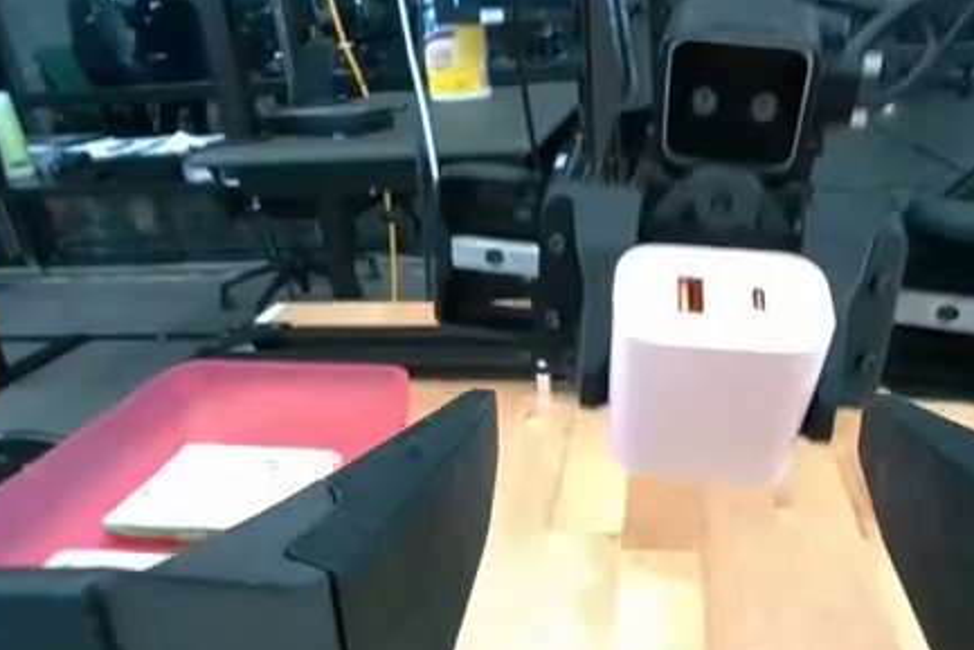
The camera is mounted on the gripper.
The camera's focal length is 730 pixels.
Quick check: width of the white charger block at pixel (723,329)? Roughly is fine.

4 centimeters.

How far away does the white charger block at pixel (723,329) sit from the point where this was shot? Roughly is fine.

14 centimeters.

